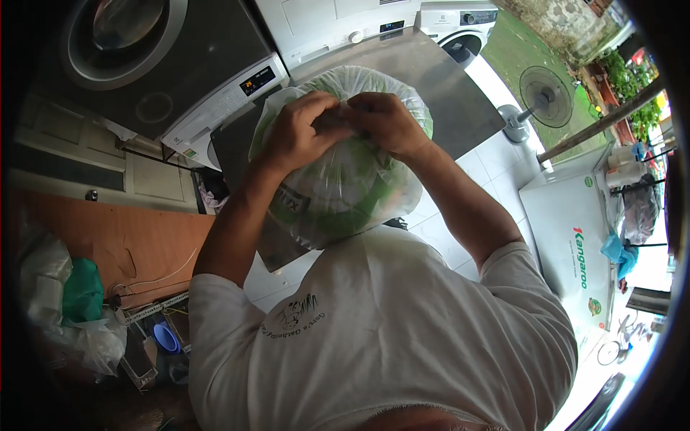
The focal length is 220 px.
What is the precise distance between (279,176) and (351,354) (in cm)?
24.8

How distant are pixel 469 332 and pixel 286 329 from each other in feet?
0.60

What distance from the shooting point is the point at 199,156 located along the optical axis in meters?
0.84

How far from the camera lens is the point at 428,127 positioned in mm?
378

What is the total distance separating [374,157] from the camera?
328mm

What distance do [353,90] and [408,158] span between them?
0.539ft

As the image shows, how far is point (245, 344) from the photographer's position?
0.20 m

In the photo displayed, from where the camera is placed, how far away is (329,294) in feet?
0.81

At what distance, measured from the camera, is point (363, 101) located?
0.959ft

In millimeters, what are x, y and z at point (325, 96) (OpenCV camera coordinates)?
(-30, -155, 286)

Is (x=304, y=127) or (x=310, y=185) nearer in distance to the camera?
(x=304, y=127)

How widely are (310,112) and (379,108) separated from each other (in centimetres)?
9.1

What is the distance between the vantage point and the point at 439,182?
0.931ft

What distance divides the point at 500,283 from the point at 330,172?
0.956ft

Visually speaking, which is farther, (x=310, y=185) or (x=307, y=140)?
(x=310, y=185)

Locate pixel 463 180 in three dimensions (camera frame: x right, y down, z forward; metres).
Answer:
(0.165, -0.035, 0.279)

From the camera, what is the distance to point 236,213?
11.70 inches

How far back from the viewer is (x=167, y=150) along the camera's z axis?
39.53 inches

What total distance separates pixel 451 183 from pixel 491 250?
13.1 centimetres

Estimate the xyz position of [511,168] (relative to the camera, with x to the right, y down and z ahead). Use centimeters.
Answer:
(130.8, -29.0, 137.0)
